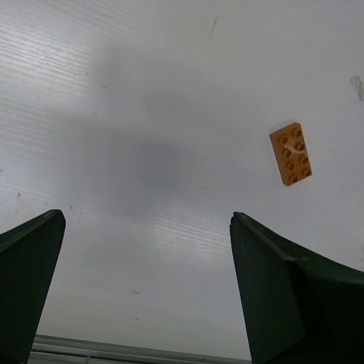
lateral correction for the orange brick at (291, 154):
right by 6 inches
the orange brick at (291, 154) distance from lens:
12 inches
